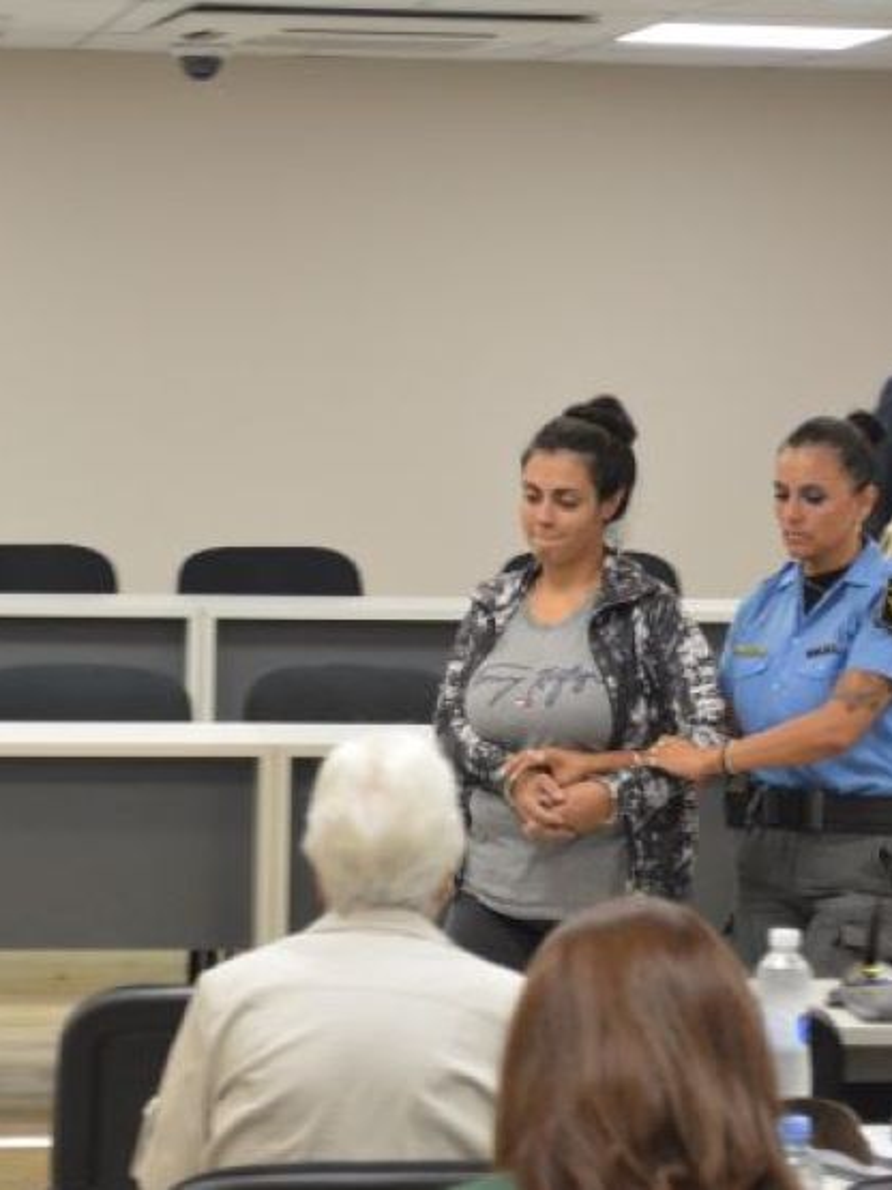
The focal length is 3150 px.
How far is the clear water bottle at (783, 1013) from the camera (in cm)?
419.1
